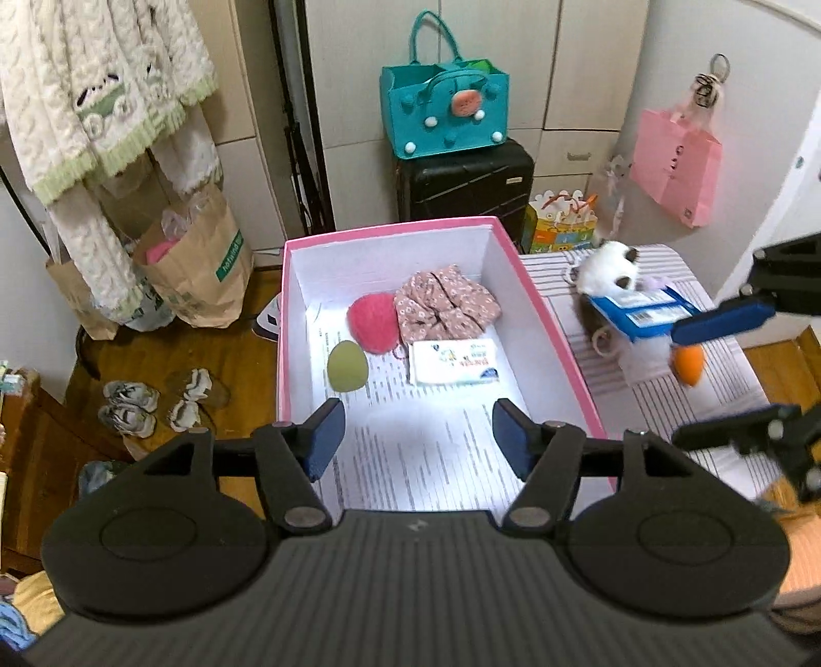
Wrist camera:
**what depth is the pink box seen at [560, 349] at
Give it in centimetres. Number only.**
27.4

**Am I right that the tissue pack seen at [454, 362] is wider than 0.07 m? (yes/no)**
No

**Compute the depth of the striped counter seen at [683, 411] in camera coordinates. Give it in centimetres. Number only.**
34.2

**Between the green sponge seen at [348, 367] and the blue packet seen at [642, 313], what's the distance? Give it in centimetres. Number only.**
30.1

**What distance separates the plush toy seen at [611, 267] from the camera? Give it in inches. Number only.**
15.4

